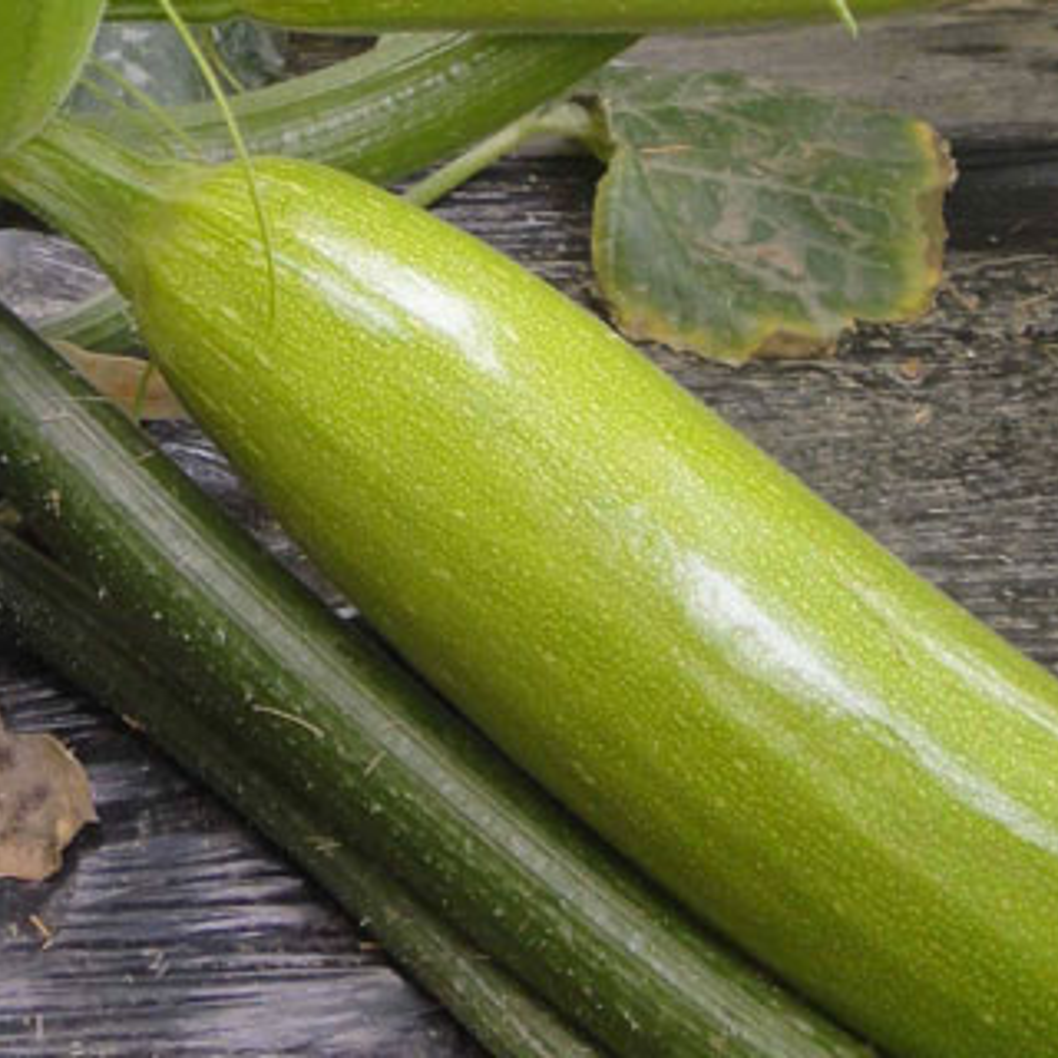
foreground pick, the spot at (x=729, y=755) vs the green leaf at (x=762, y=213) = spot at (x=729, y=755)
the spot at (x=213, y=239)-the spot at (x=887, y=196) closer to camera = spot at (x=213, y=239)
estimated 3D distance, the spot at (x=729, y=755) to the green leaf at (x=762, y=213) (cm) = 18.9
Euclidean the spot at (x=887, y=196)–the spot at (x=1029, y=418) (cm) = 5.5
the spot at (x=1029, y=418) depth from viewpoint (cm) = 53.1
